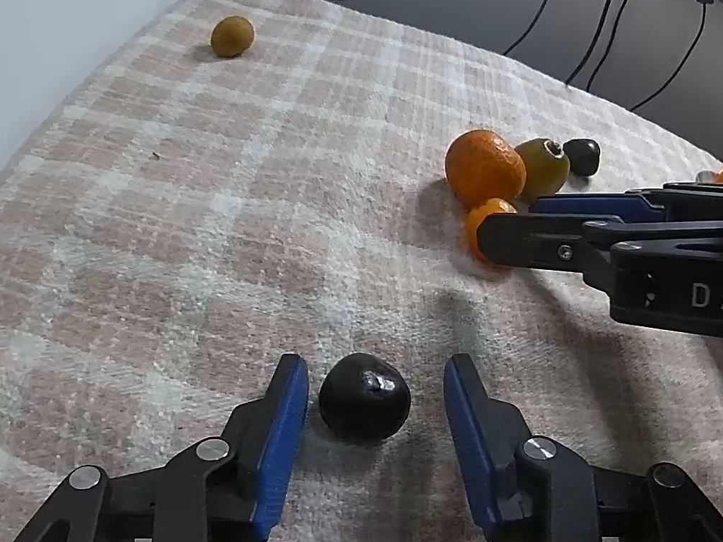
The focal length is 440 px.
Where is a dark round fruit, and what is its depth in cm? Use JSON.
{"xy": [364, 405], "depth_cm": 11.0}
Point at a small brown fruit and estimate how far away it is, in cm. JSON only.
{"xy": [232, 36], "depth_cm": 22.5}
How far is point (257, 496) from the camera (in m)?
0.071
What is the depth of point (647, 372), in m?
0.163
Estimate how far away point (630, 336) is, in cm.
17.4
